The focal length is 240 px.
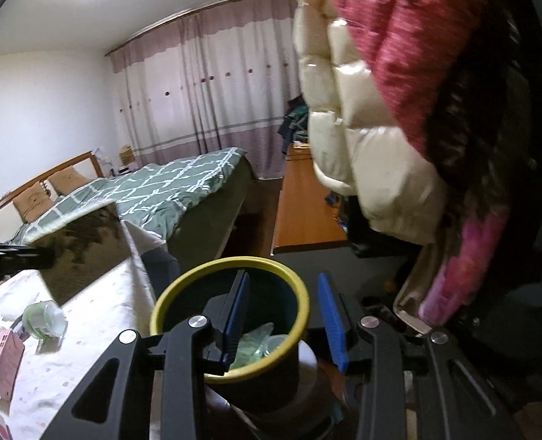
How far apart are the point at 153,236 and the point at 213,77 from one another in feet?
9.074

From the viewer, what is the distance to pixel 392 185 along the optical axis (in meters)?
0.216

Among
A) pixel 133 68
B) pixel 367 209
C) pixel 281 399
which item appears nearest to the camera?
pixel 367 209

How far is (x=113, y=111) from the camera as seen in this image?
9.145 ft

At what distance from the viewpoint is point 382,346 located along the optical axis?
60 mm

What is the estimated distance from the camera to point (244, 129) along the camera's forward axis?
111.32 inches

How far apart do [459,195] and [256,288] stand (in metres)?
0.352

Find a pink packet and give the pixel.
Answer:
(3, 360)

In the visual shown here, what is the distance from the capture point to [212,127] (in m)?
2.850

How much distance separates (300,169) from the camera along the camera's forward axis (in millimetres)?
1300

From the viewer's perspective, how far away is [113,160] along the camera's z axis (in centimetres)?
294.7

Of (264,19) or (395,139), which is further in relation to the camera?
(264,19)

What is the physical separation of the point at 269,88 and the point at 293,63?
1.488 ft

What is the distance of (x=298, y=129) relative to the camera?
205.6 cm

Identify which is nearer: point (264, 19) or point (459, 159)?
point (459, 159)

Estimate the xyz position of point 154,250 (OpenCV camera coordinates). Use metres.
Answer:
(-0.308, 0.079, 0.566)

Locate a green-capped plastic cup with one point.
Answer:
[43,320]

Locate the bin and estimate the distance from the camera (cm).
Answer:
(193,287), 39.4 cm

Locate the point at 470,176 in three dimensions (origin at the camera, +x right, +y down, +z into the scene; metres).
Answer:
(0.180, -0.040, 0.154)

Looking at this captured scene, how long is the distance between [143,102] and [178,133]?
785 mm
